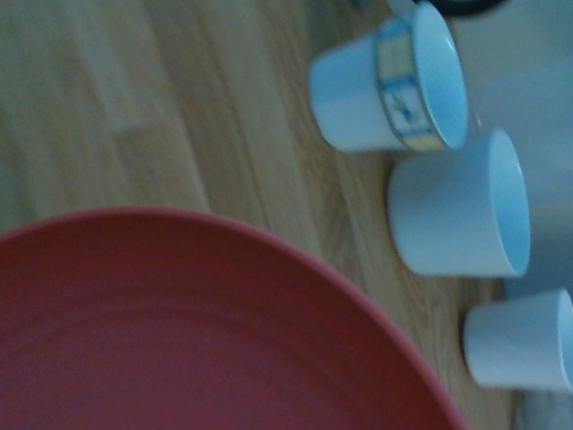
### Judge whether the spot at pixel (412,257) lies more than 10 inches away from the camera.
yes

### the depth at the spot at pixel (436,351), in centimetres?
around 62.8 centimetres

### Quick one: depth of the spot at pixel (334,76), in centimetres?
around 48.7 centimetres

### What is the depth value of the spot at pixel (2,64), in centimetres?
around 29.8 centimetres

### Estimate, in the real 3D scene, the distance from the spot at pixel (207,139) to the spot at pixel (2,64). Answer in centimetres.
around 12.0 centimetres

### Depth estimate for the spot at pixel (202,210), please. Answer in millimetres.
around 388 millimetres

